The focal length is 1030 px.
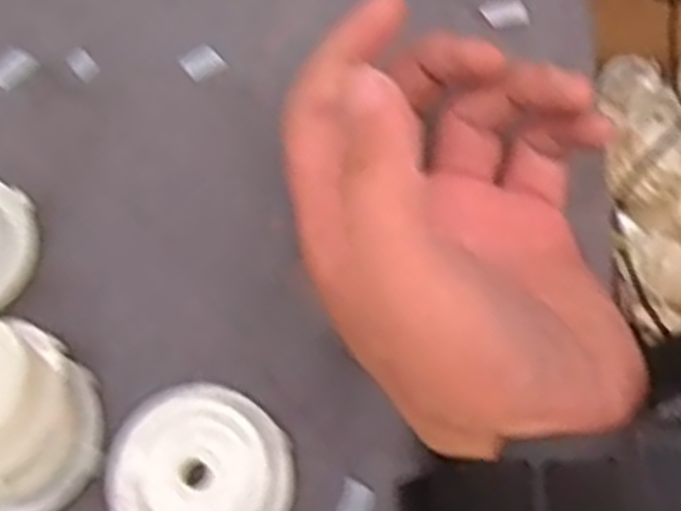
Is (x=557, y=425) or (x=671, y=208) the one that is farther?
(x=671, y=208)

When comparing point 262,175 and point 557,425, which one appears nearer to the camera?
point 557,425

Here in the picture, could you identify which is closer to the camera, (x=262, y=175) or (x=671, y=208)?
(x=262, y=175)

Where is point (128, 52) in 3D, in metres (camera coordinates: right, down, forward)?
(-0.079, -0.076, 0.378)

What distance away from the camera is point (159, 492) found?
31.5 centimetres

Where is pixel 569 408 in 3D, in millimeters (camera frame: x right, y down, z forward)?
(58, 38, 271)

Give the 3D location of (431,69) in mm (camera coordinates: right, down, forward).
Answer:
(29, -59, 322)

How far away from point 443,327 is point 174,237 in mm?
128

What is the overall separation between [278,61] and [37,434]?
15.5 centimetres

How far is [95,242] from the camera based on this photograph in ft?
1.17

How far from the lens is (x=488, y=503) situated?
0.28 m

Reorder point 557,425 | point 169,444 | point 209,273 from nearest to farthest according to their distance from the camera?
1. point 557,425
2. point 169,444
3. point 209,273

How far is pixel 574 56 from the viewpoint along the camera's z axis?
384mm

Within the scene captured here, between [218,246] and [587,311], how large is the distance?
12.7 cm

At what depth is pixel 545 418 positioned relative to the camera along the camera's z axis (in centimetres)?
26.7

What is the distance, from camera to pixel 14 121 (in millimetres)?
368

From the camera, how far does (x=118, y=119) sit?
37.1 centimetres

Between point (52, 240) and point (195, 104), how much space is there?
7.1 centimetres

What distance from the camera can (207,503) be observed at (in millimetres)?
315

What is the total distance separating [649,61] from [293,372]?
776mm

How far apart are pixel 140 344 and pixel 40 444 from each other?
1.85 inches

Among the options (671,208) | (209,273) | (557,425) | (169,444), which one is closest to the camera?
(557,425)

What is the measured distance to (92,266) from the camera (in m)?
0.35
